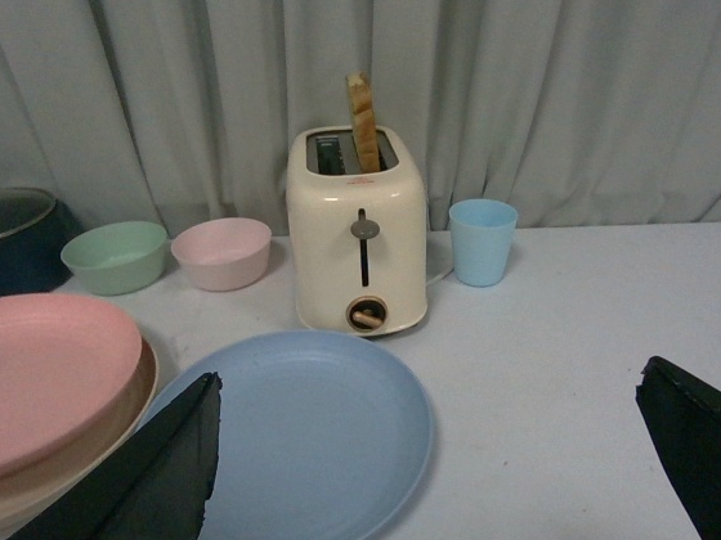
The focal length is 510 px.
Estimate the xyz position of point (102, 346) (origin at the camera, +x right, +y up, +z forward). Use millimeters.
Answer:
(-255, -76, 510)

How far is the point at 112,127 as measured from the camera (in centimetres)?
61.2

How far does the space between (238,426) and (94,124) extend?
0.413 m

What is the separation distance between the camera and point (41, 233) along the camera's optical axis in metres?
0.591

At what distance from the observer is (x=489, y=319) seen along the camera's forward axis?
1.789 ft

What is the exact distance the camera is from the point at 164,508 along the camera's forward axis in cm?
7.8

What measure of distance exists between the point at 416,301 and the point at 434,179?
0.711ft

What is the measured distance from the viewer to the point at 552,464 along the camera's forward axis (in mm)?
387

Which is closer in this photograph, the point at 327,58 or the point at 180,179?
the point at 327,58

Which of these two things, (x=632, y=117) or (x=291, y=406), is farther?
(x=632, y=117)

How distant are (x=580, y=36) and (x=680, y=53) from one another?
0.400 feet

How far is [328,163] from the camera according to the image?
0.517 metres

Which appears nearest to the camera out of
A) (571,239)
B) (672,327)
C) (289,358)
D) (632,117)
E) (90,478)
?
(90,478)

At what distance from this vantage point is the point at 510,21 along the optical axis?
0.539 metres

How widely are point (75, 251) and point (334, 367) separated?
1.205ft

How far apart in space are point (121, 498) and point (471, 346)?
1.527 ft

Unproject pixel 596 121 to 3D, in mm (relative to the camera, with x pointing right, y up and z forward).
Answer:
(291, 183, 621)

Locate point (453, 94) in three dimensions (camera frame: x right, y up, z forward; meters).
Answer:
(0.110, 0.208, 0.600)

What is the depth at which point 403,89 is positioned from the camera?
1.885ft

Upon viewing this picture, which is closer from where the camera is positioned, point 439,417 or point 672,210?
point 439,417

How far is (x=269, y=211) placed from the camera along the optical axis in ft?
2.223

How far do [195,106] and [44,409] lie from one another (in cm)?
35.0

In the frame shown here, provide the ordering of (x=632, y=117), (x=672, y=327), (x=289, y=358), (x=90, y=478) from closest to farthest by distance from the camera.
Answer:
(x=90, y=478) → (x=289, y=358) → (x=672, y=327) → (x=632, y=117)
